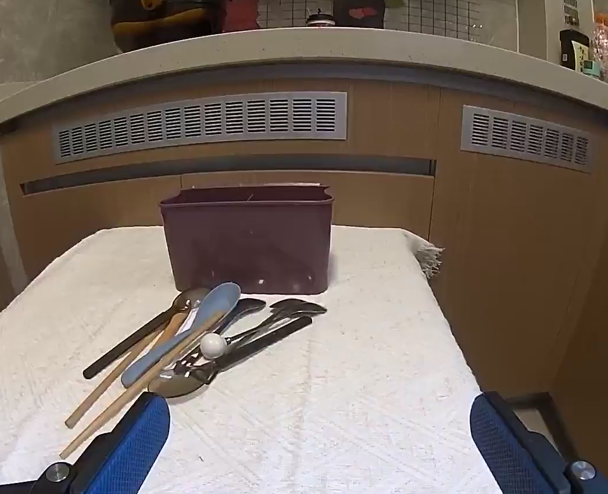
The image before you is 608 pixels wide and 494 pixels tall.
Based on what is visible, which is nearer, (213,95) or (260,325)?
(260,325)

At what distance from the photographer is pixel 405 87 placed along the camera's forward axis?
1.736ft

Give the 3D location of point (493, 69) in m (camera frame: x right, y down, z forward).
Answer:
(0.301, -0.300, 0.474)

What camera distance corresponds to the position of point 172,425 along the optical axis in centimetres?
21.7

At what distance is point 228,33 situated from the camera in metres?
0.496

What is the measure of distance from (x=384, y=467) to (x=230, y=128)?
0.546 metres

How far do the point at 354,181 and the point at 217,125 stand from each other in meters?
0.252

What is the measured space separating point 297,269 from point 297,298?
0.033m

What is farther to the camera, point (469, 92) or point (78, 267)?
point (469, 92)

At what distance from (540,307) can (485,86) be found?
0.465m

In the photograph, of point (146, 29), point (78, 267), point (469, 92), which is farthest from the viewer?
point (146, 29)

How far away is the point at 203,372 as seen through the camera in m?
0.270

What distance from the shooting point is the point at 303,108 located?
0.558 meters

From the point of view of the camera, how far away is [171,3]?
634 mm

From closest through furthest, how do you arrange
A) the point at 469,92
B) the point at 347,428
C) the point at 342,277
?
1. the point at 347,428
2. the point at 342,277
3. the point at 469,92

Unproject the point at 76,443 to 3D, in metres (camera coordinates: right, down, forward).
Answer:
(-0.165, 0.133, 0.188)

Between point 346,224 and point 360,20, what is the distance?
0.772 m

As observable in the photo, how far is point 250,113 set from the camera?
0.566 m

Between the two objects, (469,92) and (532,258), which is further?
(532,258)

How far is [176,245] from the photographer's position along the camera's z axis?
0.380 m

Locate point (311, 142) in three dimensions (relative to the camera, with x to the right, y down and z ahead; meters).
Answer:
(0.012, -0.174, 0.577)

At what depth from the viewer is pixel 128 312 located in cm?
35.8

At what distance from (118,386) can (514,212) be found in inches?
25.91
